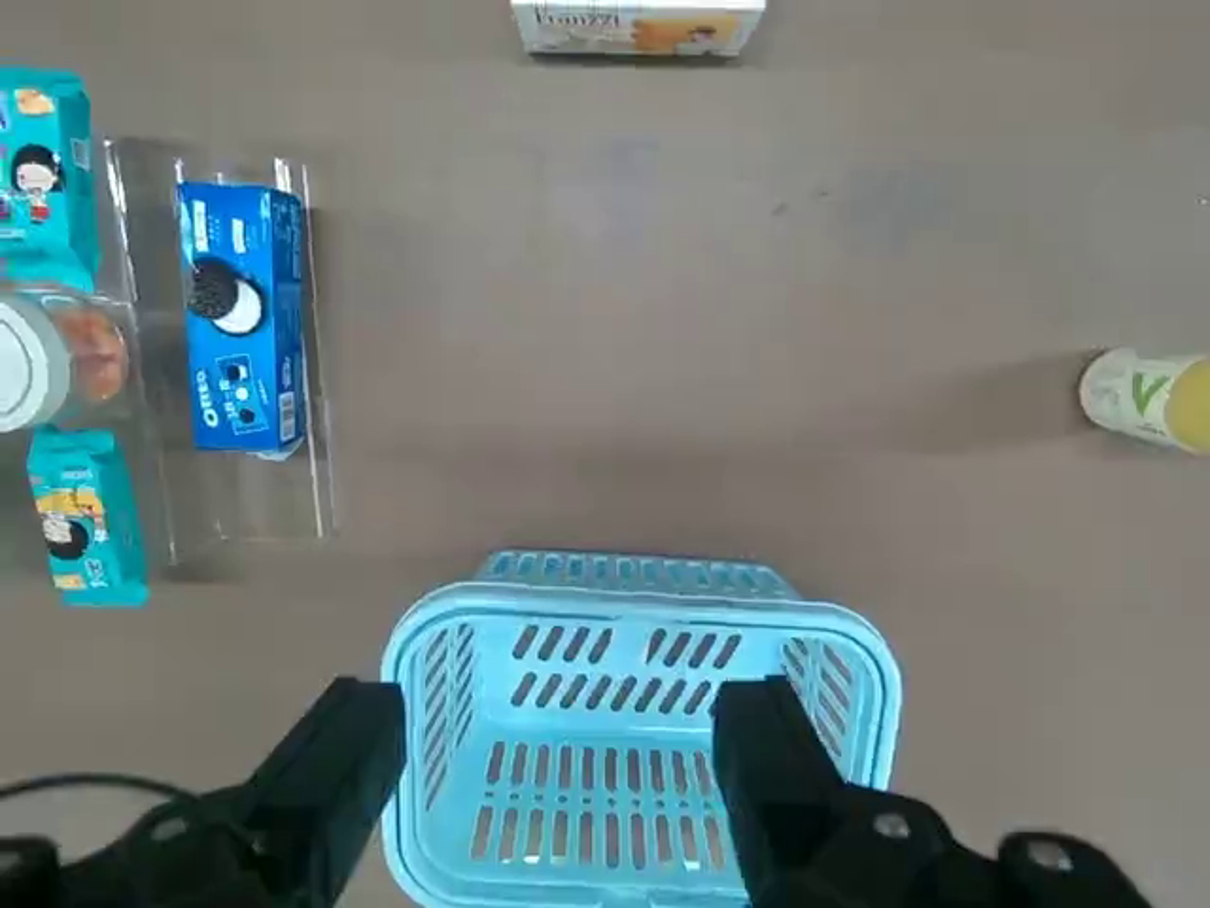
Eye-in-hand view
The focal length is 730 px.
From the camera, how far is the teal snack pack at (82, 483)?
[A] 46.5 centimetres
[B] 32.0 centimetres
A
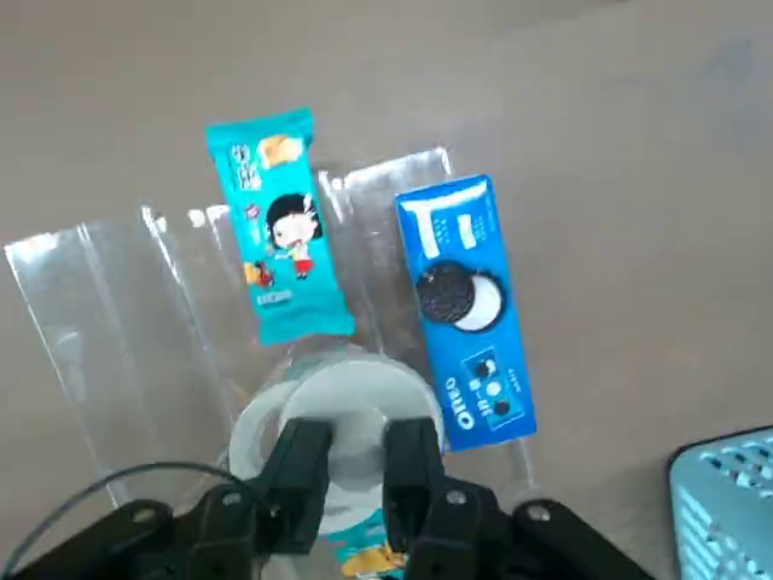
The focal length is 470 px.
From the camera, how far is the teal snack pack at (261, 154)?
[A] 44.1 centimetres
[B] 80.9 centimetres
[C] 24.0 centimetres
C
